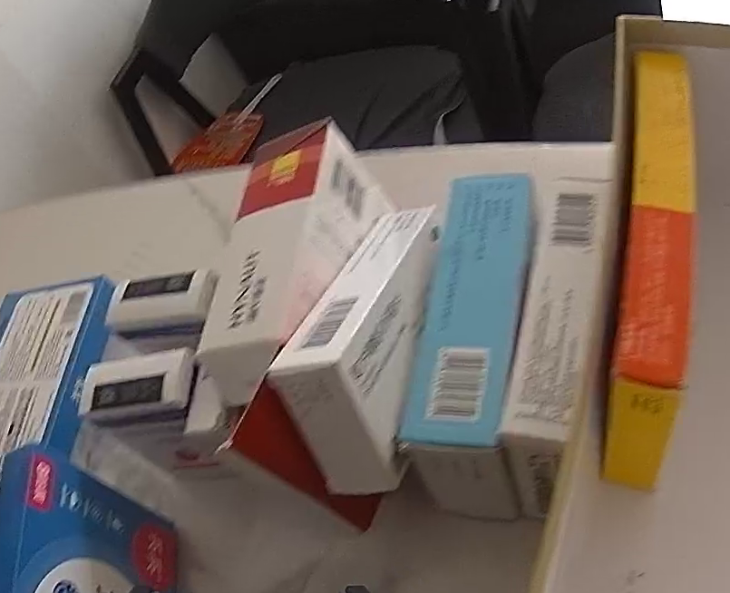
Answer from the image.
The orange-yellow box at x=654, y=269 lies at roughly 9.1 in from the camera.
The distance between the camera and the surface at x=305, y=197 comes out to 11.7 in.
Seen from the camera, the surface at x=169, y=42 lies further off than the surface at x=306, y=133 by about 26.3 in.
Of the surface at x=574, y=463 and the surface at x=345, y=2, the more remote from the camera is the surface at x=345, y=2.
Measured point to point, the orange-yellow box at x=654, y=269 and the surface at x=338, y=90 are 35.2 in apart.
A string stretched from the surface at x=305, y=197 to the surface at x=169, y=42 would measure 32.8 in.
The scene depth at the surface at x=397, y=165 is 17.7 in.
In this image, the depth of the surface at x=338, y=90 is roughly 41.5 in.
